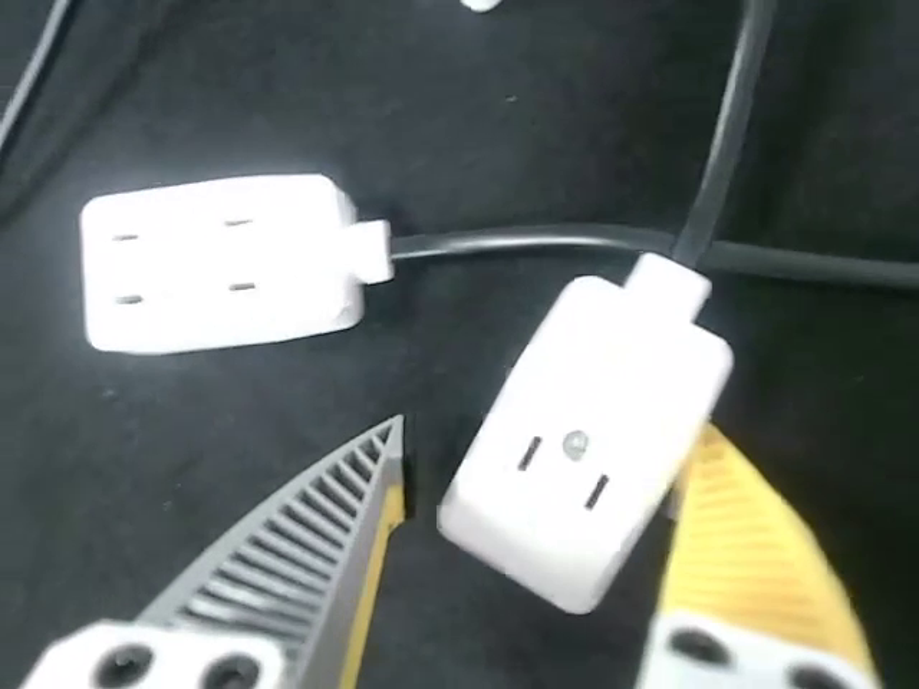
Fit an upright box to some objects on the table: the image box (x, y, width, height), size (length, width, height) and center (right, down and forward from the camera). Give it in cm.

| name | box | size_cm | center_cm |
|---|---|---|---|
| white power outlet | [80, 175, 312, 180] | [5.3, 2.9, 2.2] | [-4.0, -1.4, 12.3] |

